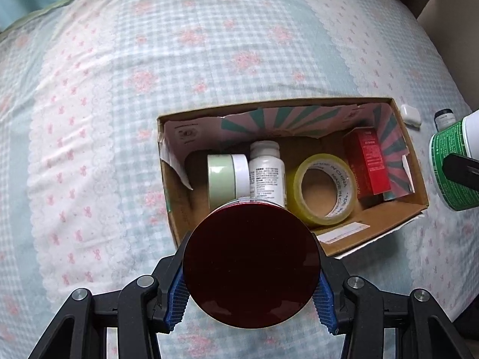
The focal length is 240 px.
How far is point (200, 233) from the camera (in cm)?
8.7
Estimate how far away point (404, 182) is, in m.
0.299
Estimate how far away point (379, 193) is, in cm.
35.5
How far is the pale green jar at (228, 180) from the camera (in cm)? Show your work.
Physical size ≈ 4.7 cm
Edges: (207, 182), (249, 180)
Size in the image = √((249 - 207)² + (182 - 180)²) = 42 px
Depth = focal length × physical size / size in the image = 240 × 4.7 / 42 = 26.9 cm
